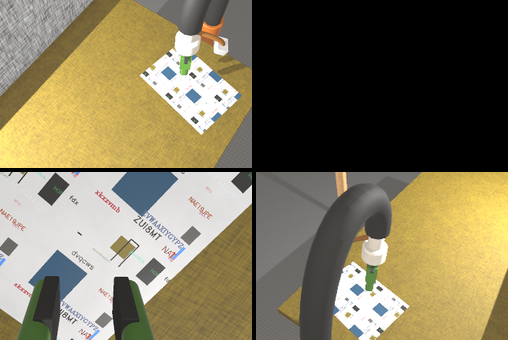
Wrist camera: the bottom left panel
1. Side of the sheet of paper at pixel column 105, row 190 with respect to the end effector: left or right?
right
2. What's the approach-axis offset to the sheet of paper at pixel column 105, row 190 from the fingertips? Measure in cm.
10.8 cm
